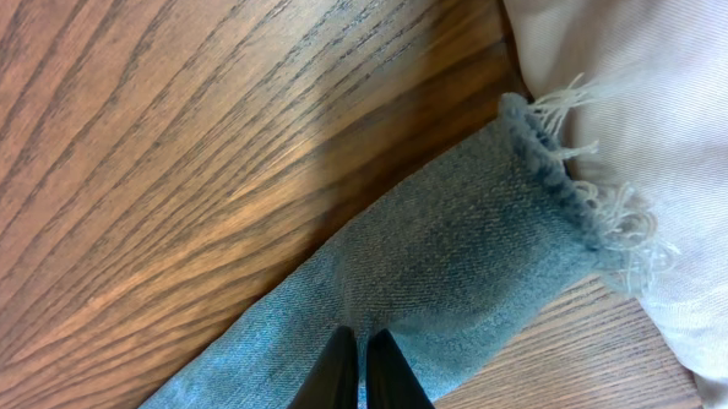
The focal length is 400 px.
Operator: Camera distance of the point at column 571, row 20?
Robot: 8.7 cm
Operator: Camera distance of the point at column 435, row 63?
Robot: 10.3 cm
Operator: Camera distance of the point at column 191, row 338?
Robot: 17.4 cm
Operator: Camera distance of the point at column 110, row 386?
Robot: 20.3 cm
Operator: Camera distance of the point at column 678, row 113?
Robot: 8.6 cm
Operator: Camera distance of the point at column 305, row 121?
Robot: 11.6 cm
